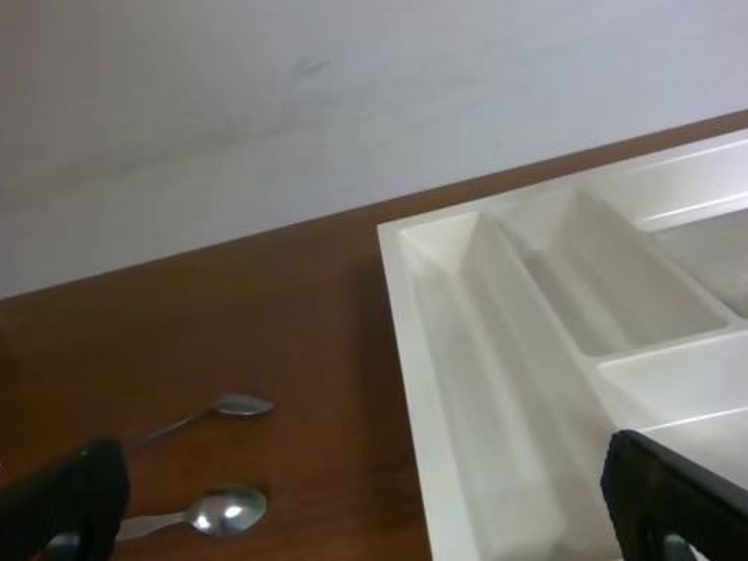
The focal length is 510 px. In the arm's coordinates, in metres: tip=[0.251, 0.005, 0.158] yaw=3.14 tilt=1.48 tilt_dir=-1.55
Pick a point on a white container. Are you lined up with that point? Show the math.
White container: pixel (633, 295)
Where the gripper would land if lowered straight down: below the picture
Error right in the picture ≈ 0.151 m
Error up in the picture ≈ 0.229 m
Picture right, in the arm's axes = (cos(yaw), sin(yaw)) = (cos(3.14), sin(3.14)) = (-1.000, 0.002)
Picture up, in the arm's axes = (-sin(yaw), cos(yaw)) = (-0.002, -1.000)
Move = error right · picture right + error up · picture up = 0.151 · (-1.000, 0.002) + 0.229 · (-0.002, -1.000) = (-0.151, -0.229) m
Goal = tip + move = (0.251, 0.005) + (-0.151, -0.229) = (0.100, -0.224) m
Distance to move = √((-0.151)² + (-0.229)²) = 0.274 m
Lined up (within 0.02 m)? 0.274 ≥ 0.02, so no
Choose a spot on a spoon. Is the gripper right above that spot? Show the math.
Spoon: pixel (228, 511)
Where the gripper would land if lowered straight down: below the picture
Error right in the picture ≈ -0.119 m
Error up in the picture ≈ 0.110 m
Picture right, in the arm's axes = (cos(yaw), sin(yaw)) = (cos(3.14), sin(3.14)) = (-1.000, 0.002)
Picture up, in the arm's axes = (-sin(yaw), cos(yaw)) = (-0.002, -1.000)
Move = error right · picture right + error up · picture up = -0.119 · (-1.000, 0.002) + 0.110 · (-0.002, -1.000) = (0.119, -0.110) m
Goal = tip + move = (0.251, 0.005) + (0.119, -0.110) = (0.370, -0.105) m
Distance to move = √(0.119² + (-0.110)²) = 0.162 m
Lined up (within 0.02 m)? 0.162 ≥ 0.02, so no
